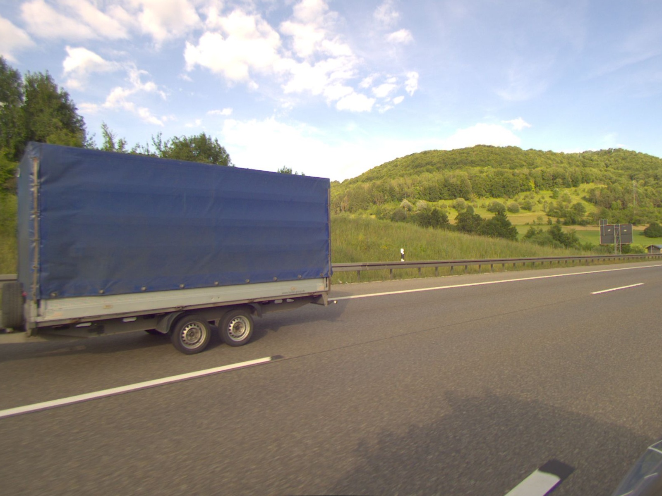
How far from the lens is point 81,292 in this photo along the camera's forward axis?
5068 mm

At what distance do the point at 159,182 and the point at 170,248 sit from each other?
0.80 meters

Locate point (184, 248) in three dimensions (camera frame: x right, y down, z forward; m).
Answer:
(-1.92, 0.00, 5.38)

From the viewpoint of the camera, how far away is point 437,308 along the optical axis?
9336 mm

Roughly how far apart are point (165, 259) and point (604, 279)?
1785 centimetres

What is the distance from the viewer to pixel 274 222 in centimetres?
623

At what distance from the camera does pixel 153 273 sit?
16.8ft

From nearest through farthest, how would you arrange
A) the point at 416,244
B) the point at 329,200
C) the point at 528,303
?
the point at 329,200 → the point at 528,303 → the point at 416,244

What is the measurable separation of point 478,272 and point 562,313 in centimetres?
1185

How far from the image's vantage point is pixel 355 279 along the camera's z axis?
54.3 ft

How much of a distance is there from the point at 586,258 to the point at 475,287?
26.4 m

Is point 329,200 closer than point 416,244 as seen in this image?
Yes

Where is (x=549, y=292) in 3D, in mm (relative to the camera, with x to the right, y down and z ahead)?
(6551, 1295, 12340)

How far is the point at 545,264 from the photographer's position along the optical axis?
90.2ft

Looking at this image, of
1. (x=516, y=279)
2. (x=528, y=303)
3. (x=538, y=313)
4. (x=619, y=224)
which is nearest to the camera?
(x=538, y=313)

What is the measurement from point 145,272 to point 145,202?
2.71 ft

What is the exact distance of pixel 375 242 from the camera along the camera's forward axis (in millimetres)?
24512

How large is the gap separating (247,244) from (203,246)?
65cm

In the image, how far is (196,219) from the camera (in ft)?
17.9

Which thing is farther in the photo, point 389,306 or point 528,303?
point 528,303

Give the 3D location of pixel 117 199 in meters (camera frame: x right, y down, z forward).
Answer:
(-2.51, -0.56, 4.82)

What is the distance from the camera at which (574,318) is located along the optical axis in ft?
26.6
